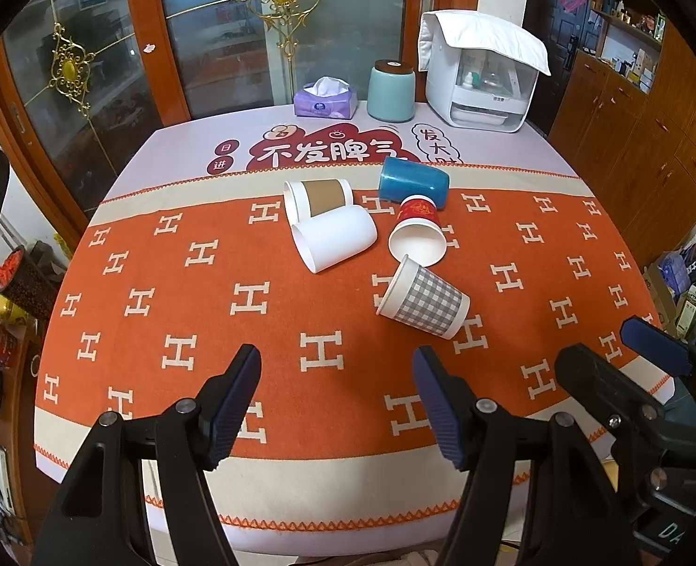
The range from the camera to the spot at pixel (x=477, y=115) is 57.1 centimetres.
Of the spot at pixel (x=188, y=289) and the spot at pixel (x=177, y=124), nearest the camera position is the spot at pixel (x=188, y=289).
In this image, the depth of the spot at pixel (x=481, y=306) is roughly 34.5 centimetres.
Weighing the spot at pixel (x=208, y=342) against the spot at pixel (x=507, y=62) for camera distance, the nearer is the spot at pixel (x=208, y=342).
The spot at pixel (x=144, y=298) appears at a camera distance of 33.5 centimetres.
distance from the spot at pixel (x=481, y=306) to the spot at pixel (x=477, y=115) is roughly 51.7 centimetres
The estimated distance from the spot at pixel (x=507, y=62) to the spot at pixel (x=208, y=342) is 80.7 centimetres.
